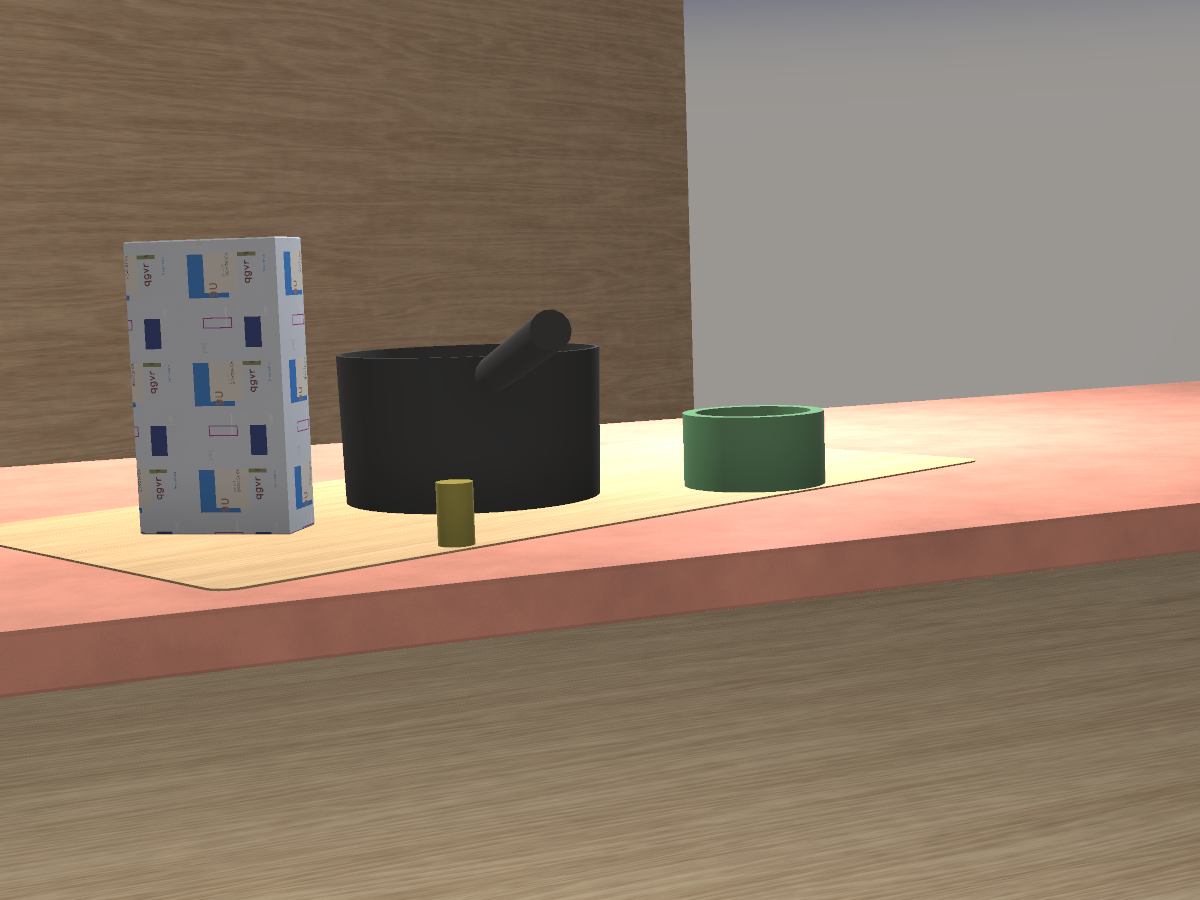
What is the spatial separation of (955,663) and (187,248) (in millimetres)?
3105

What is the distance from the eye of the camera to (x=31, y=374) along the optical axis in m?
4.353

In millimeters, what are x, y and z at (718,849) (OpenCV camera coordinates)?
(181, 611, 2707)

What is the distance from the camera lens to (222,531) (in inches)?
40.02

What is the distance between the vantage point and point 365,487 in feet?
3.604

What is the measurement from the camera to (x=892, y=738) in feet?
10.811

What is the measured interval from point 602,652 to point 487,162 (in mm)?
2071

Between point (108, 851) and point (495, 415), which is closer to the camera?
point (495, 415)

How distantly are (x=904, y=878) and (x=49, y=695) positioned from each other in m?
2.091

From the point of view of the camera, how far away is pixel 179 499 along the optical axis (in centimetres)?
102.0

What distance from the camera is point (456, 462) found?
106.7 cm

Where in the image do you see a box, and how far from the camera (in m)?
(219, 385), 1.007 m

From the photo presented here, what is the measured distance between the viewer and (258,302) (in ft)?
3.269

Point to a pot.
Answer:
(473, 421)

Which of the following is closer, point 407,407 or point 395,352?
point 407,407

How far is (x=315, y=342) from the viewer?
16.634 ft

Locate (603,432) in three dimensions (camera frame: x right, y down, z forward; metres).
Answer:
(0.003, -0.016, 1.569)

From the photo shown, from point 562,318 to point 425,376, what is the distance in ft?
0.603
